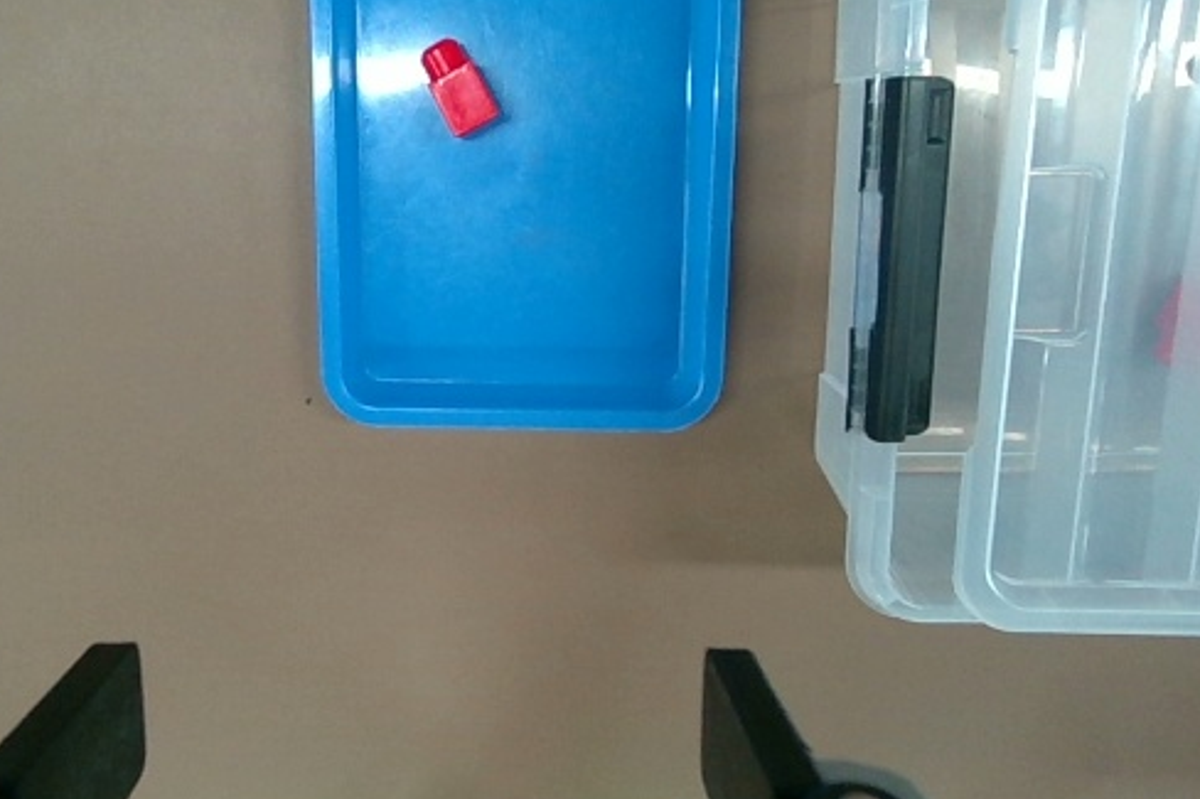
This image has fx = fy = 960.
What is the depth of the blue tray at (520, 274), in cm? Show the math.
True size ≈ 26.5 cm
Edges: (315, 162), (734, 162)
Size in the image = 734 − 315 = 419 px
Depth = focal length × true size ÷ size in the image = 960 × 26.5 ÷ 419 = 60.7 cm
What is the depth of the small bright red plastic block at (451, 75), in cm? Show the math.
True size ≈ 5.7 cm
Edges: (435, 46), (479, 126)
Size in the image = √((479 − 435)² + (126 − 46)²) = 91 px
Depth = focal length × true size ÷ size in the image = 960 × 5.7 ÷ 91 = 60.1 cm
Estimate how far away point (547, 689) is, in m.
0.705
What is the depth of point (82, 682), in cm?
13.6
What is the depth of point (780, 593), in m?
0.680
